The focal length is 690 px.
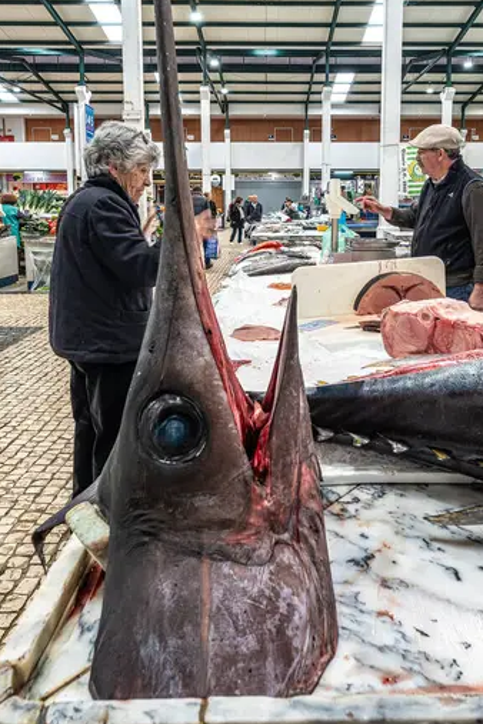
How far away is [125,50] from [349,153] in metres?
22.1

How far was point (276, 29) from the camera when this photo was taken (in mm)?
18282

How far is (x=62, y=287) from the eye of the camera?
8.85 ft

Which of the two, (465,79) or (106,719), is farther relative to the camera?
(465,79)

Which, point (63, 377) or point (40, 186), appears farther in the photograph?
point (40, 186)

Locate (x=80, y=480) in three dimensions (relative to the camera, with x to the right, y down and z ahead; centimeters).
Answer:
(-71, 52, 307)

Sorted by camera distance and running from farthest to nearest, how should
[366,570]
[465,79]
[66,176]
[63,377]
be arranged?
[66,176] → [465,79] → [63,377] → [366,570]

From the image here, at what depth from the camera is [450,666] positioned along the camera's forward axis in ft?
3.11

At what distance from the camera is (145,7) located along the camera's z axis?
15123mm

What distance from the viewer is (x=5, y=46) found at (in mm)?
19595

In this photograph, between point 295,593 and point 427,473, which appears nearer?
point 295,593

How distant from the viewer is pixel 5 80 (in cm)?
2507

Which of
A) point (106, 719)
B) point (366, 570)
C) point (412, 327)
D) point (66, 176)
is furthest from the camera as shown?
point (66, 176)

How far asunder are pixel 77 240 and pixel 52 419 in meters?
2.56

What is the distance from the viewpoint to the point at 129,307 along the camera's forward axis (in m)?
2.73

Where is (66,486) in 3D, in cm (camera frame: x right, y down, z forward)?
(-92, 66, 367)

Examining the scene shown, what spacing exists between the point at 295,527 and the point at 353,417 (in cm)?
75

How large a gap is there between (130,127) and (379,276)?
5.20ft

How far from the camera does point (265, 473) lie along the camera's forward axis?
3.04 ft

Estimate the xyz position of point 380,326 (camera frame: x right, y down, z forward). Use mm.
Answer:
(613, -157, 3051)

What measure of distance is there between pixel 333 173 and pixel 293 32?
11257mm

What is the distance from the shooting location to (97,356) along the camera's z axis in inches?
106

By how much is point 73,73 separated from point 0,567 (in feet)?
80.0
